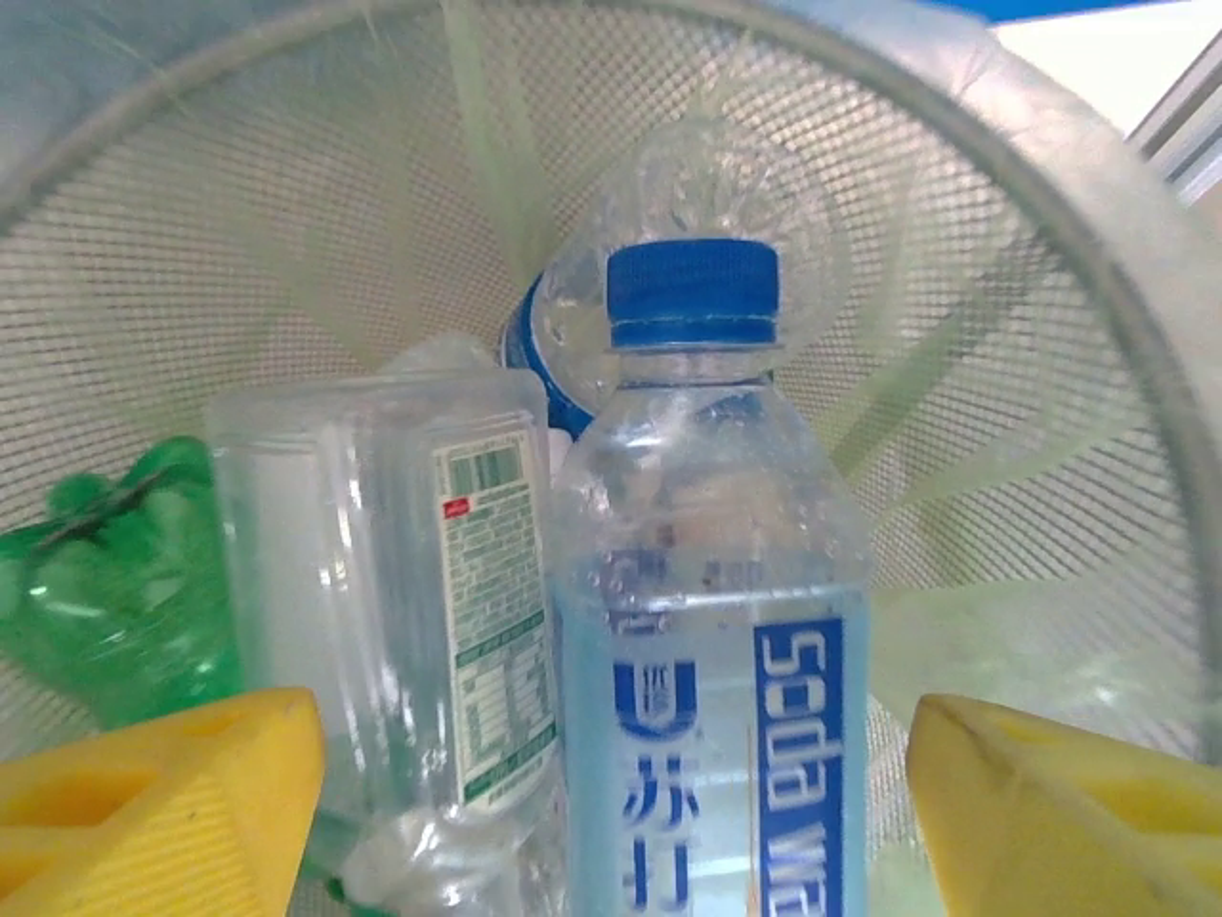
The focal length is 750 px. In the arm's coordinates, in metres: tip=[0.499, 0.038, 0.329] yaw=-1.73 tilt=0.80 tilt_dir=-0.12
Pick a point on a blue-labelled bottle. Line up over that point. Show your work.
Blue-labelled bottle: at (770, 839)
Spot straight below the gripper: (624, 724)
Error right in the picture ≈ 0.024 m
Error up in the picture ≈ -0.018 m
Picture right, in the arm's axes = (cos(yaw), sin(yaw)) = (cos(-1.73), sin(-1.73)) = (-0.159, -0.987)
Picture up, in the arm's axes = (-sin(yaw), cos(yaw)) = (0.987, -0.159)
Move = error right × picture right + error up × picture up = 0.024 × (-0.159, -0.987) + (-0.018) × (0.987, -0.159) = (-0.022, -0.021) m
New position = tip + move = (0.499, 0.038) + (-0.022, -0.021) = (0.477, 0.017) m
Length of the move = √((-0.022)² + (-0.021)²) = 0.030 m
Lined up already (within 0.02 m)? 0.030 ≥ 0.02, so no
